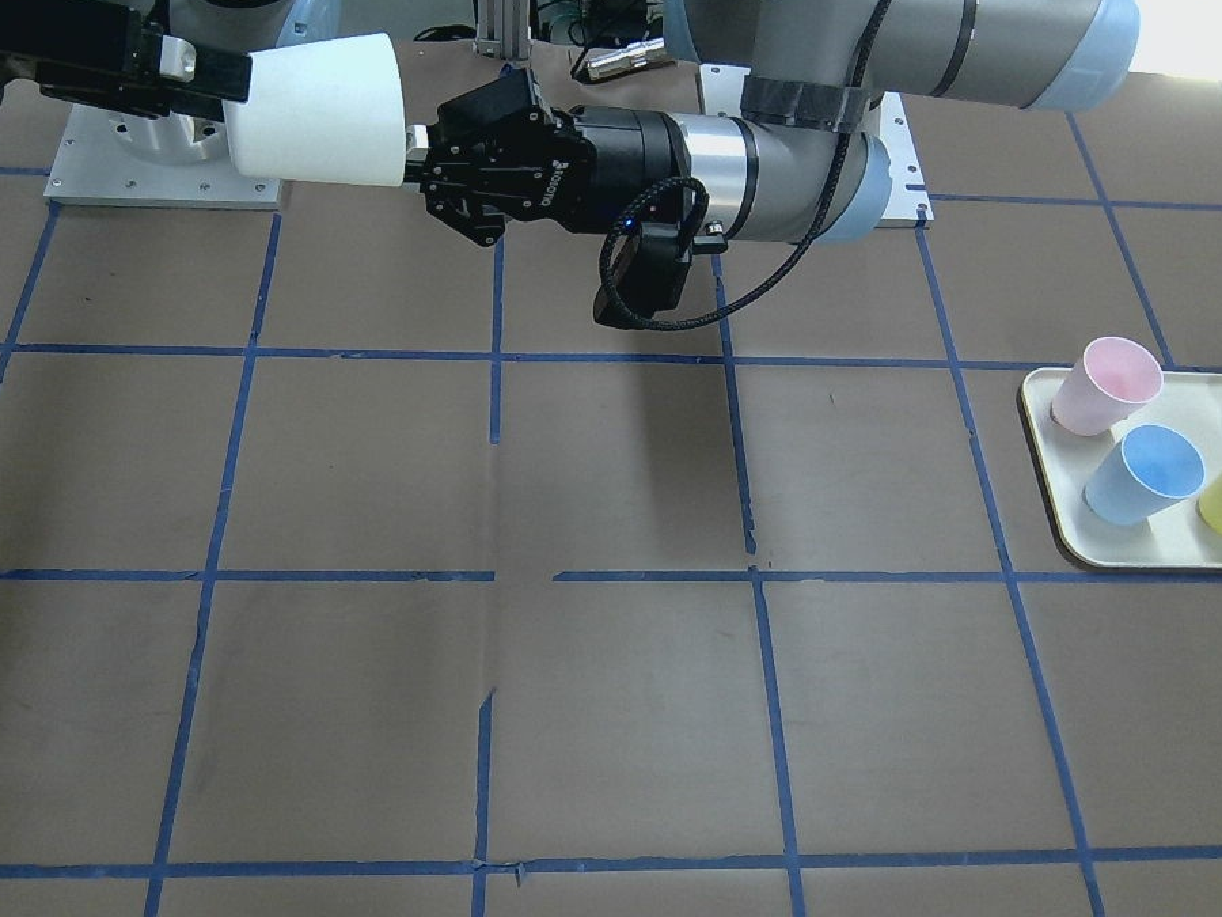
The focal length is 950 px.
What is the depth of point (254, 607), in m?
0.830
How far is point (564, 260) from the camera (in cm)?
103.2
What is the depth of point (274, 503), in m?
0.878
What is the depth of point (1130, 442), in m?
0.886
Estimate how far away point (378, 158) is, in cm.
48.6
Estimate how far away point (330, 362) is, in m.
0.954
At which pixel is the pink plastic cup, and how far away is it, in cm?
(1112, 376), 93.8 cm
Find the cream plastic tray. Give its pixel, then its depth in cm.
(1177, 485), 86.9 cm
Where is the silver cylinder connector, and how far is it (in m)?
(640, 55), 1.187 m
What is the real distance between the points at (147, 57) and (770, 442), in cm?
67.3
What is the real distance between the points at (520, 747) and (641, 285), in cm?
42.4
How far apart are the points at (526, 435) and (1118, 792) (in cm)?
59.4
